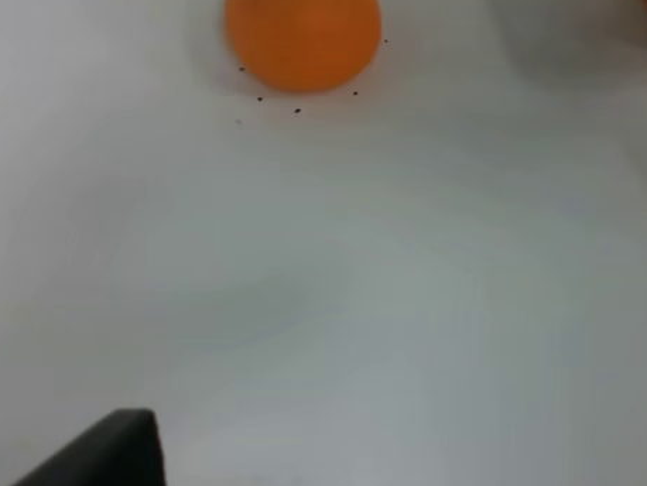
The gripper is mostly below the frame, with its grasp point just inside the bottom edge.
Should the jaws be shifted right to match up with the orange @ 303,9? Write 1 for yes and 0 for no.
0
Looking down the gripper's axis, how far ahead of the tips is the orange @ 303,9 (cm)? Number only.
34.0
